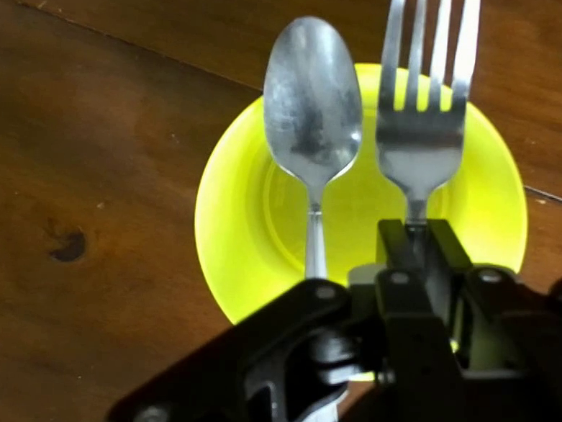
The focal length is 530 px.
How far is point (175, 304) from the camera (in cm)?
25.3
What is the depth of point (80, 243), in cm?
24.6
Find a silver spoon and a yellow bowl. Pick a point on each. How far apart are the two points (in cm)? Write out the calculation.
Silver spoon: pixel (312, 99), depth ~ 16.4 cm
Yellow bowl: pixel (234, 222), depth ~ 20.7 cm
Offset in the image plane ~ 5.1 cm
Depth offset = 20.7 - 16.4 = 4.3 cm
Straight-line distance = sqrt(offset in the image plane**2 + depth offset**2) = sqrt(5.1**2 + 4.3**2) = 6.7 cm
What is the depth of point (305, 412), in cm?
11.5
